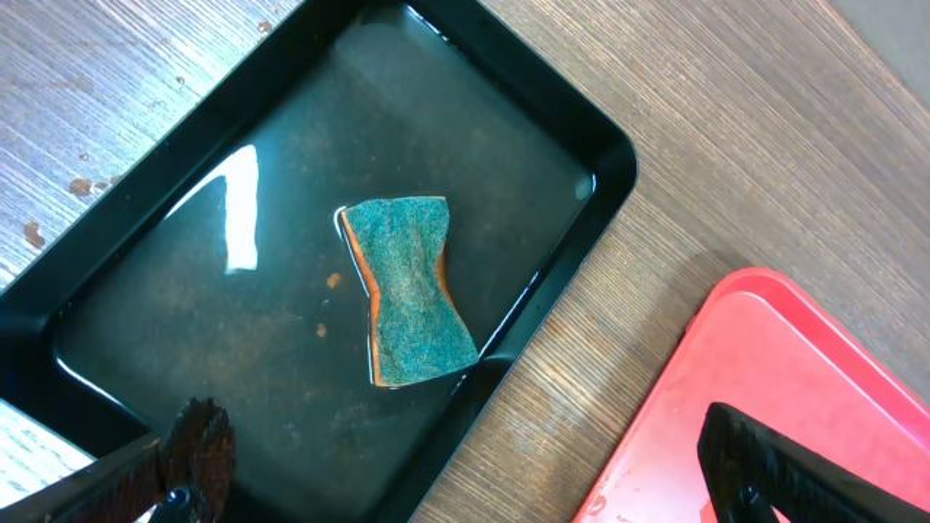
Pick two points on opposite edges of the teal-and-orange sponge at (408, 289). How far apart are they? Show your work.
Actual size ≈ 8.8 cm
Edge pixels: (388, 200), (429, 379)
Size in pixels = √((429 − 388)² + (379 − 200)²) = 184 px
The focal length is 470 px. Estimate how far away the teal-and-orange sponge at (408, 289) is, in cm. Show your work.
Distance = focal length × actual size / size in pixels = 470 × 8.8 / 184 = 22.5 cm
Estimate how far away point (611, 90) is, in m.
0.308
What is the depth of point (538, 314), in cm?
24.9
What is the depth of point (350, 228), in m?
0.228
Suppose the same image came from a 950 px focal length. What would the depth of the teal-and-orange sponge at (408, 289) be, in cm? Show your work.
Distance = focal length × actual size / size in pixels = 950 × 8.8 / 184 = 45.4 cm
